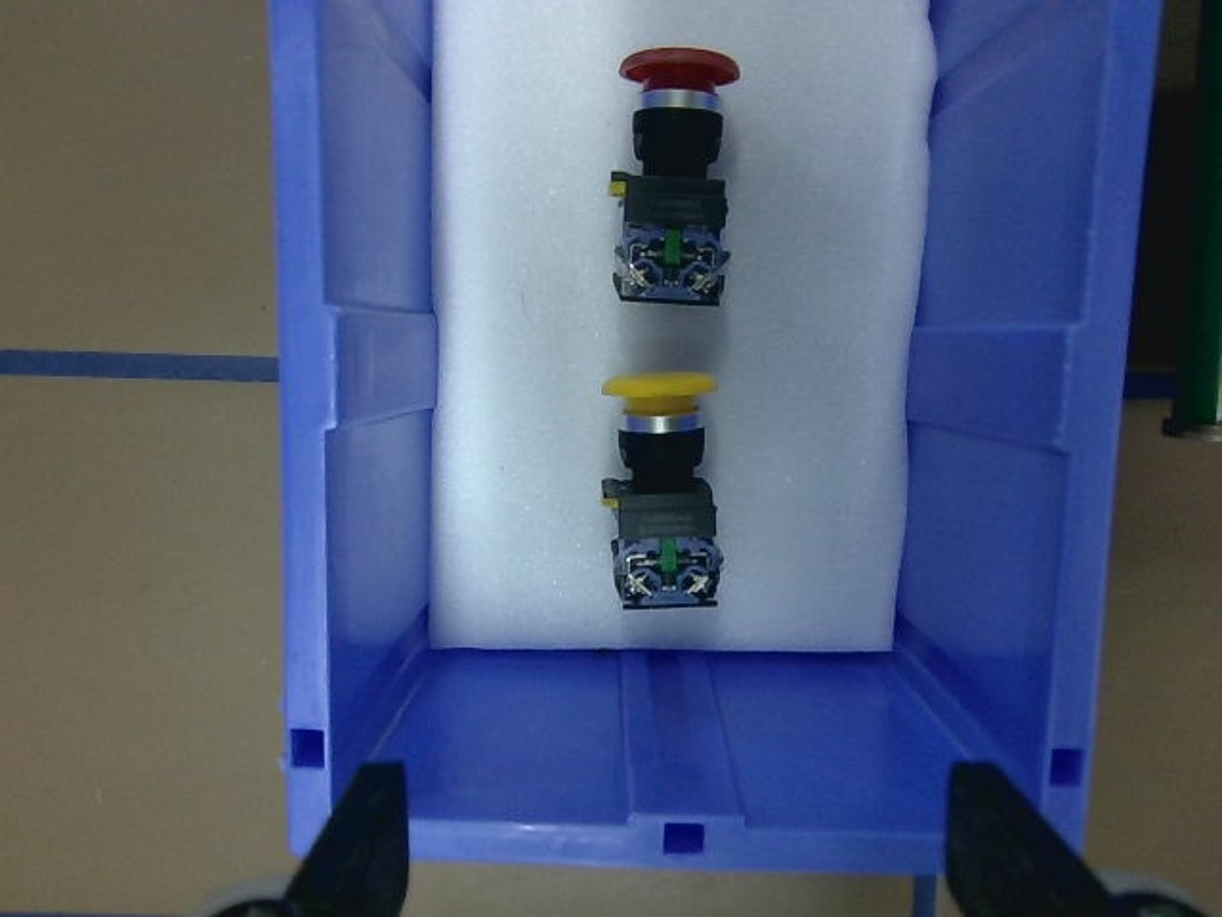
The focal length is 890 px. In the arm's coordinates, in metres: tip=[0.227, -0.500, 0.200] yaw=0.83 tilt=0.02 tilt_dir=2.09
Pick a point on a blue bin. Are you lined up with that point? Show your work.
Blue bin: at (613, 759)
Spot straight below the gripper: (653, 597)
Error right in the image ≈ -0.014 m
Error up in the image ≈ -0.038 m
Image right, in the arm's axes = (cos(yaw), sin(yaw)) = (cos(0.83), sin(0.83)) = (0.675, 0.738)
Image up, in the arm's axes = (-sin(yaw), cos(yaw)) = (-0.738, 0.675)
Move = error right × image right + error up × image up = -0.014 × (0.675, 0.738) + (-0.038) × (-0.738, 0.675) = (0.019, -0.036) m
Goal = tip + move = (0.227, -0.500) + (0.019, -0.036) = (0.246, -0.536) m
Length of the move = √(0.019² + (-0.036)²) = 0.041 m
Lined up (within 0.02 m)? 0.041 ≥ 0.02, so no
